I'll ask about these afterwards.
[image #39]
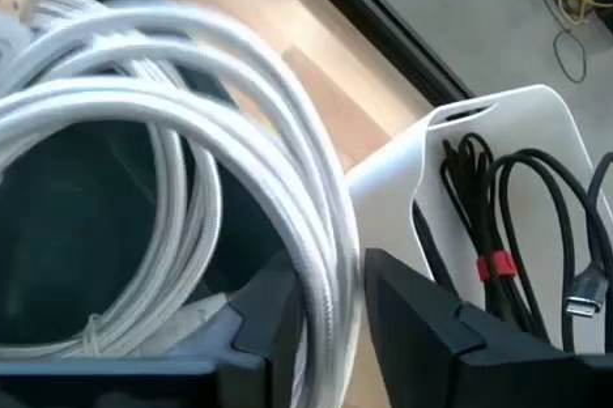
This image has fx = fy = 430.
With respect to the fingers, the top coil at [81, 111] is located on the left.
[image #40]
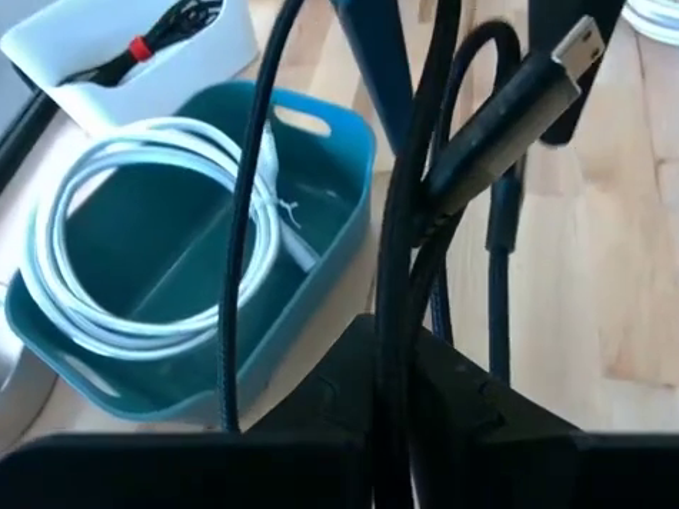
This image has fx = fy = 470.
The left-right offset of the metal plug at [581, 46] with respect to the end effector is 36 mm right.
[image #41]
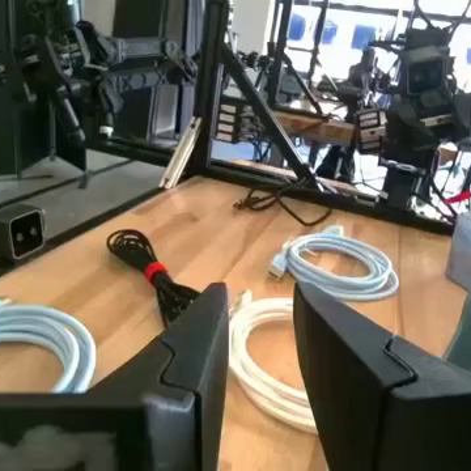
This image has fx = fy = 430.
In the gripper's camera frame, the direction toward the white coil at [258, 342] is down.
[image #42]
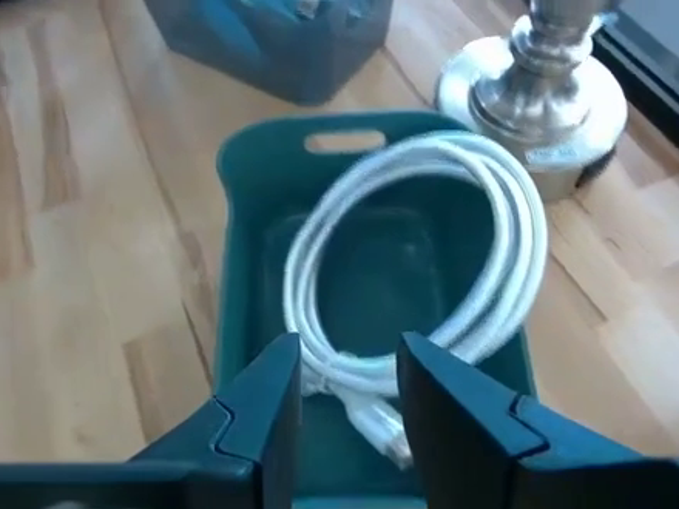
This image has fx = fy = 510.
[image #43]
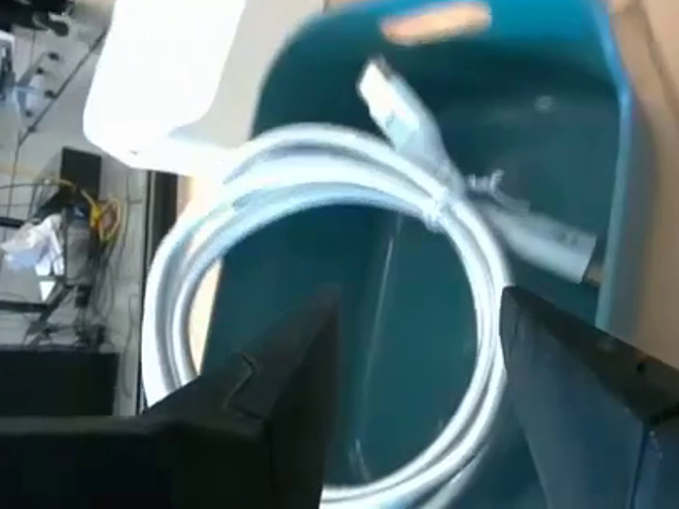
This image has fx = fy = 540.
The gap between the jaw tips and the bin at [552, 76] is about 126 mm.
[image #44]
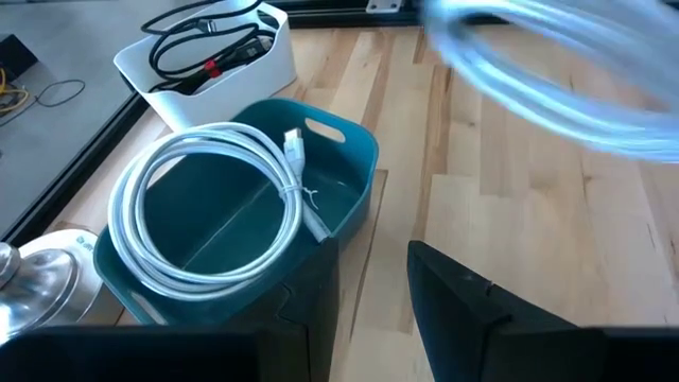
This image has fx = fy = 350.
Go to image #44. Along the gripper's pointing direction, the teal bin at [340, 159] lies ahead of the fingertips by 221 mm.
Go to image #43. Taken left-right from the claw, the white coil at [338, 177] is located 23 mm left.
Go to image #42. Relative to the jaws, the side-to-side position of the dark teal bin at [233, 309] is 53 mm left.
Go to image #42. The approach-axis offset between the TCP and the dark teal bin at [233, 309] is 152 mm.
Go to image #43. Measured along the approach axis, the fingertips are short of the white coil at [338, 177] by 86 mm.
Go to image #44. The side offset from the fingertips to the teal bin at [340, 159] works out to 13 mm left.
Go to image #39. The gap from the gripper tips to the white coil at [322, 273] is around 9 mm.
